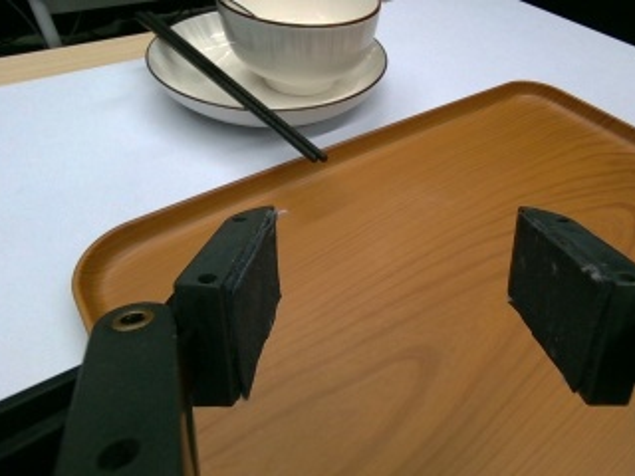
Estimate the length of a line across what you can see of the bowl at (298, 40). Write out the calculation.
Real span ≈ 9.2 cm
Edges: (233, 47), (368, 47)
Apparent span = 368 - 233 = 135 px
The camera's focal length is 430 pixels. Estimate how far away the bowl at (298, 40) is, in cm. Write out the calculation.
Distance = focal length · real span / apparent span = 430 · 9.2 / 135 = 29.3 cm
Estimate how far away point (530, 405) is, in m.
0.181
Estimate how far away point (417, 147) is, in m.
0.305
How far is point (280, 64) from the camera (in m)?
0.286
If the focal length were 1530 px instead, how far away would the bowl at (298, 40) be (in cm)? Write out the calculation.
Distance = focal length · real span / apparent span = 1530 · 9.2 / 135 = 104.3 cm
